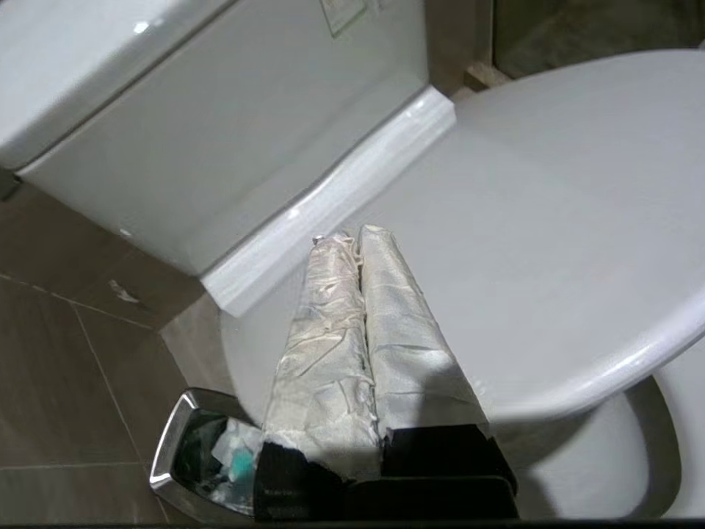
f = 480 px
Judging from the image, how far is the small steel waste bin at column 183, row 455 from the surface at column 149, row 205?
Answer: 43.3 centimeters
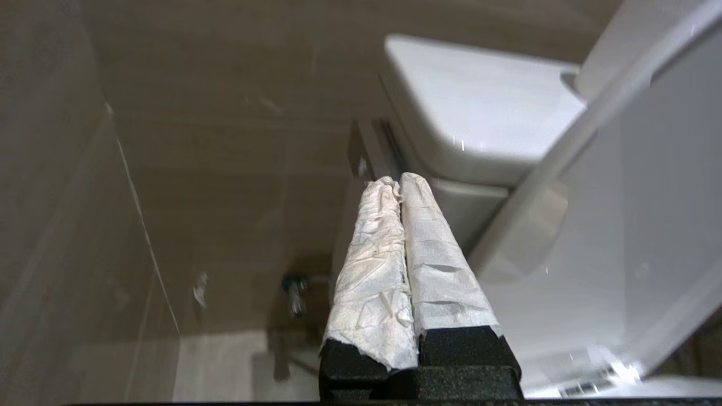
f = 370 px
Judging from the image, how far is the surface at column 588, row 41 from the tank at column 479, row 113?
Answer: 35.2 centimeters
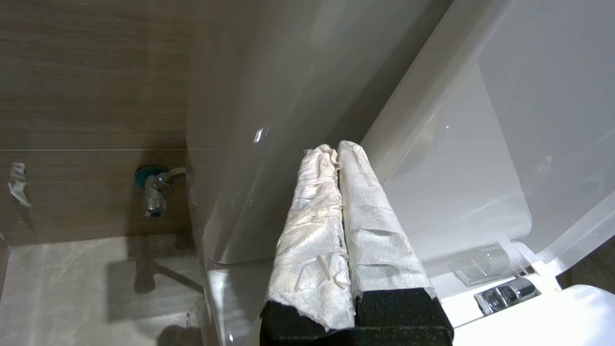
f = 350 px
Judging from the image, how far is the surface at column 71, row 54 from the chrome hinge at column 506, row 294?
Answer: 51.1 centimeters
